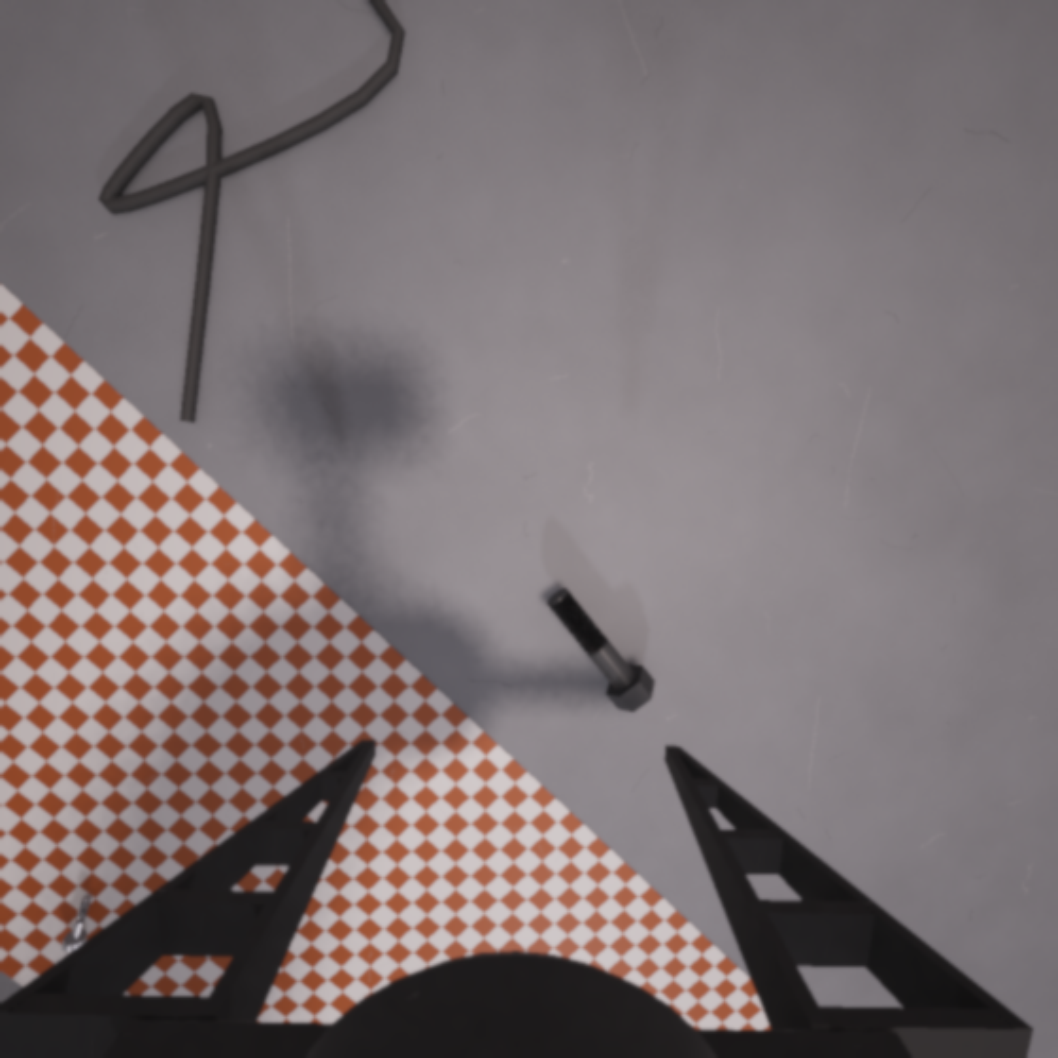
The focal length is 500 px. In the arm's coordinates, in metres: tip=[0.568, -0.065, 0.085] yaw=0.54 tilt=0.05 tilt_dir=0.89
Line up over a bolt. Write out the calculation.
Bolt: pixel (624, 679)
Where the gripper would land: (516, 685)
Error right in the image: about 0.039 m
Error up in the image: about 0.008 m
Image right, in the arm's axes = (cos(yaw), sin(yaw)) = (cos(0.54), sin(0.54)) = (0.858, 0.514)
Image up, in the arm's axes = (-sin(yaw), cos(yaw)) = (-0.514, 0.858)
Move = error right * image right + error up * image up = 0.039 * (0.858, 0.514) + 0.008 * (-0.514, 0.858) = (0.029, 0.027) m
New position = tip + move = (0.568, -0.065) + (0.029, 0.027) = (0.597, -0.038) m
Length of the move = sqrt(0.029^2 + 0.027^2) = 0.040 m
Lined up before the move (within 0.02 m)? 0.040 >= 0.02, so no
